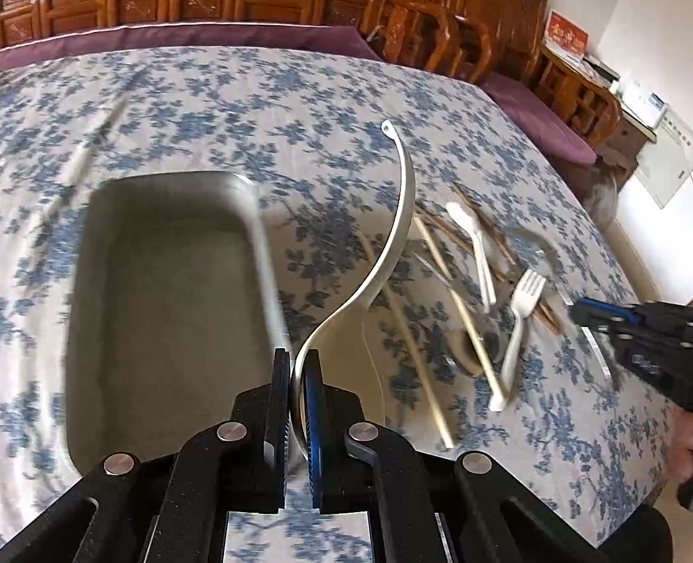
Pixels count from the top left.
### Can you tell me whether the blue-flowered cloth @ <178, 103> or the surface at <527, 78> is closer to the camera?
The blue-flowered cloth @ <178, 103>.

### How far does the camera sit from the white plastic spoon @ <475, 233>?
35.1 cm.

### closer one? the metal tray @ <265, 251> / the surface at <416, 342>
The metal tray @ <265, 251>.

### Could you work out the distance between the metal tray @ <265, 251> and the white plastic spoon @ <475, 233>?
22.0 cm.

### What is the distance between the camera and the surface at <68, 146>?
29.3 cm.

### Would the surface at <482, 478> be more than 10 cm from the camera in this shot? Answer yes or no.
No.

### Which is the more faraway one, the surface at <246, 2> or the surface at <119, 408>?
The surface at <246, 2>.

